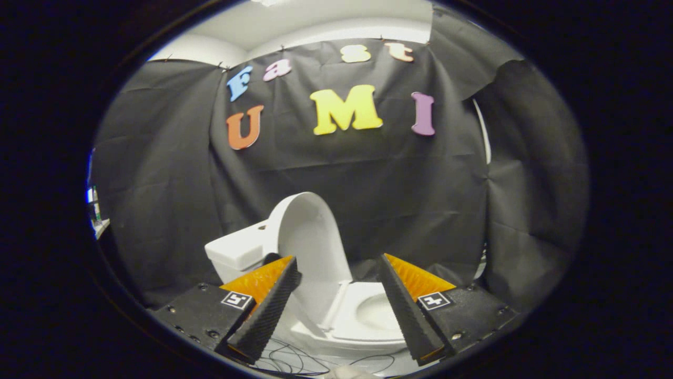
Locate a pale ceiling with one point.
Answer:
[315,21]

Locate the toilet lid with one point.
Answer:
(310, 237)

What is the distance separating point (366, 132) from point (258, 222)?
3.086ft

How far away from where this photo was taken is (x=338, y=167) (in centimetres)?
97.3

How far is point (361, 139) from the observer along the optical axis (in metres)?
0.913

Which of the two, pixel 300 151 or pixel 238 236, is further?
pixel 300 151

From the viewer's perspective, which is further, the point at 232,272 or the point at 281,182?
the point at 281,182

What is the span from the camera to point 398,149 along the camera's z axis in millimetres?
911

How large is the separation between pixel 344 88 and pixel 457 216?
3.819 ft

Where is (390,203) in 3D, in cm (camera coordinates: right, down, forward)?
(30.1, 8.1, 99.7)

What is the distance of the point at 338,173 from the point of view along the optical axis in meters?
0.982

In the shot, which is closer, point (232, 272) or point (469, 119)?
point (232, 272)

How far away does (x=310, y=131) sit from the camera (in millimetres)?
931

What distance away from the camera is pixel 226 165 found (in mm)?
942

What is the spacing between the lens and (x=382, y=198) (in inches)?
39.23

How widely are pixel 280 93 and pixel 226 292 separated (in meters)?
1.221

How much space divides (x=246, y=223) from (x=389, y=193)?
99.1 cm

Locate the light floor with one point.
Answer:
(399, 364)

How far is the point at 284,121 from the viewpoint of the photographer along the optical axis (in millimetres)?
935

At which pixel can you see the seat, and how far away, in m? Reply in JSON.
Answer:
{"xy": [341, 316], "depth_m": 0.369}

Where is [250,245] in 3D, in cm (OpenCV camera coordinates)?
(-17.8, 12.0, 28.2)
